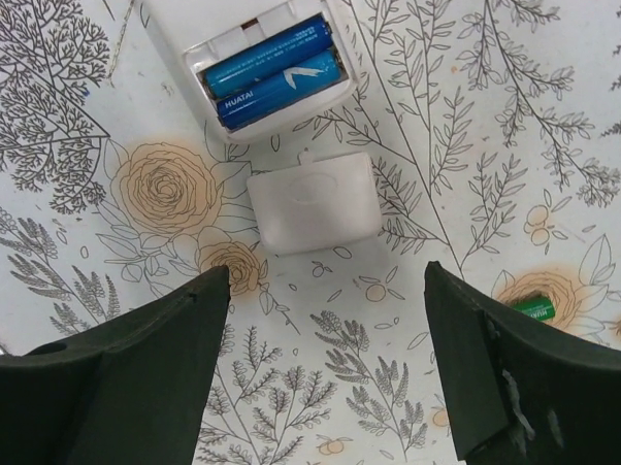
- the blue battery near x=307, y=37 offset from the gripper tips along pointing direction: 45 millimetres
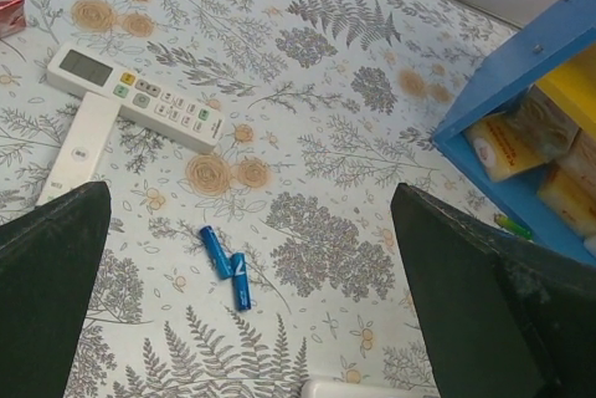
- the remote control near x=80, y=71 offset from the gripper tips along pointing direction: 208 millimetres
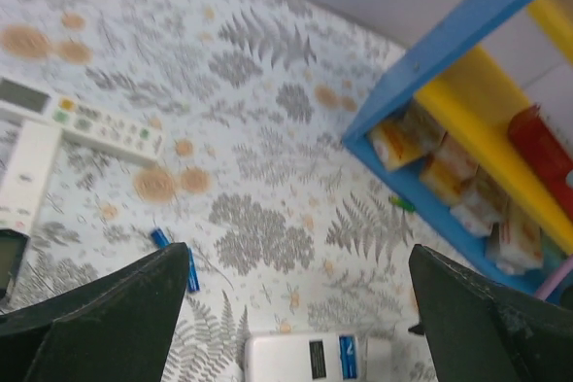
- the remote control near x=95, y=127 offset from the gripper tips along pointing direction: 198 millimetres
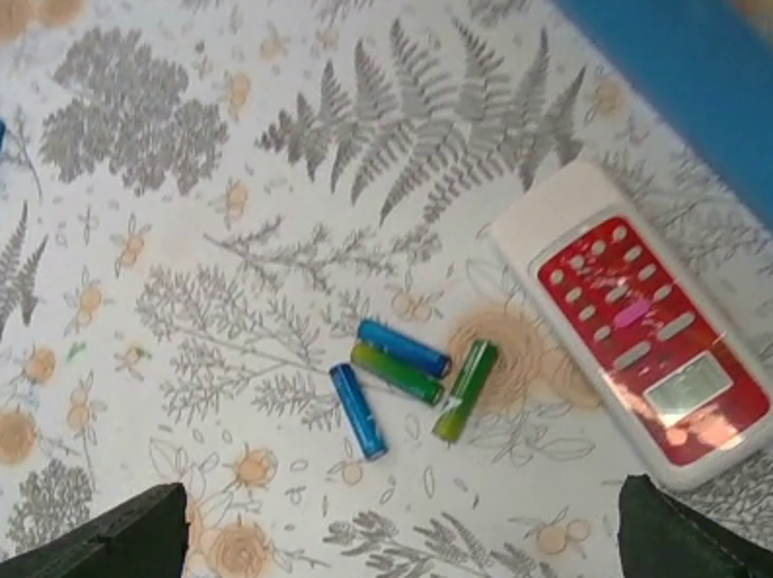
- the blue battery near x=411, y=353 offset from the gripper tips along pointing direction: 141 millimetres
